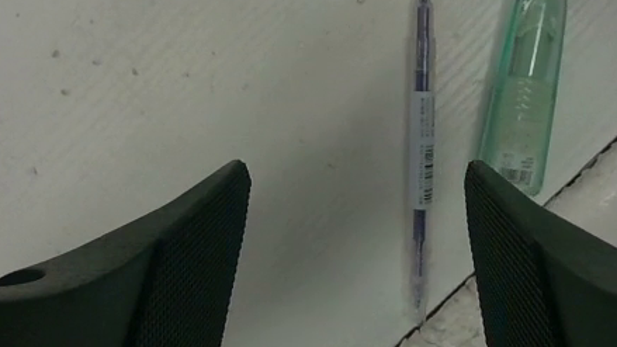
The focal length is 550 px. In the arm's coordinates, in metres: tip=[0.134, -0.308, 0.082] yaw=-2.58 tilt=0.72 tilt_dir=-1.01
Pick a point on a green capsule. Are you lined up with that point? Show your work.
Green capsule: pixel (523, 86)
Where the gripper would land if lowered straight down: (357, 144)
Offset right in the image ≈ 0.063 m
Offset up in the image ≈ 0.025 m
Image right, in the arm's axes = (cos(yaw), sin(yaw)) = (cos(-2.58), sin(-2.58)) = (-0.846, -0.533)
Image up, in the arm's axes = (-sin(yaw), cos(yaw)) = (0.533, -0.846)
Move = offset right × image right + offset up × image up = 0.063 × (-0.846, -0.533) + 0.025 × (0.533, -0.846) = (-0.040, -0.055) m
Goal = tip + move = (0.134, -0.308) + (-0.040, -0.055) = (0.094, -0.363) m
Distance to move = √((-0.040)² + (-0.055)²) = 0.068 m
Lined up (within 0.02 m)? 0.068 ≥ 0.02, so no
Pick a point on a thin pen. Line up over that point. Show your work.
Thin pen: pixel (420, 142)
Where the gripper would land if lowered straight down: (357, 144)
Offset right in the image ≈ 0.026 m
Offset up in the image ≈ 0.002 m
Image right, in the arm's axes = (cos(yaw), sin(yaw)) = (cos(-2.58), sin(-2.58)) = (-0.846, -0.533)
Image up, in the arm's axes = (-sin(yaw), cos(yaw)) = (0.533, -0.846)
Move = offset right × image right + offset up × image up = 0.026 × (-0.846, -0.533) + 0.002 × (0.533, -0.846) = (-0.021, -0.016) m
Goal = tip + move = (0.134, -0.308) + (-0.021, -0.016) = (0.113, -0.324) m
Distance to move = √((-0.021)² + (-0.016)²) = 0.026 m
Lined up already (within 0.02 m)? 0.026 ≥ 0.02, so no
